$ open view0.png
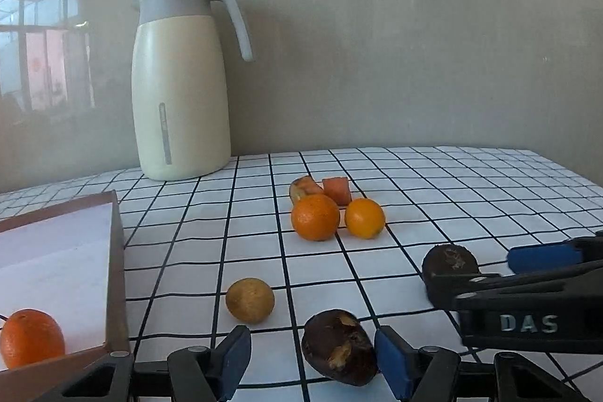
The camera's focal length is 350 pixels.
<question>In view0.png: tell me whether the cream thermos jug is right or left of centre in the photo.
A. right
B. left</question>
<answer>B</answer>
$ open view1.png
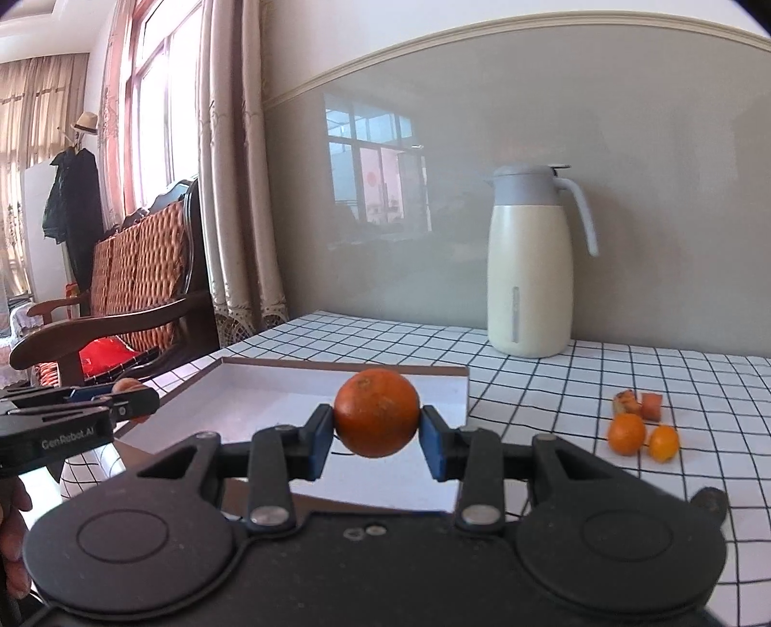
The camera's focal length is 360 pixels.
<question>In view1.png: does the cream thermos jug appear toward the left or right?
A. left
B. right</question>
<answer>B</answer>
